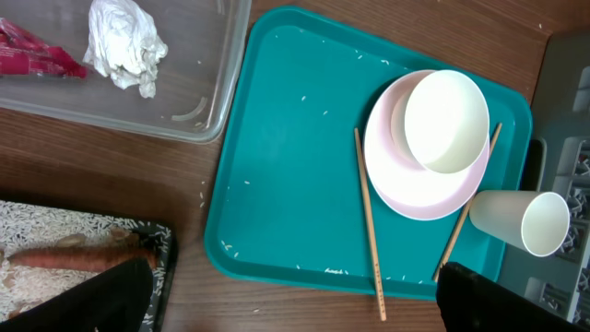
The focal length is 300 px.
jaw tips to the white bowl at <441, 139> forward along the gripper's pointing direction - 30 cm
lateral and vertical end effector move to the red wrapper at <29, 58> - Left by 22 cm, then up by 4 cm
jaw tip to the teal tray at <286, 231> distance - 26 cm
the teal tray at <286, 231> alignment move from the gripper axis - Left by 1 cm, then down by 15 cm
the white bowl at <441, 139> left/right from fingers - Right by 19 cm
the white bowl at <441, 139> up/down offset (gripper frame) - Down by 7 cm
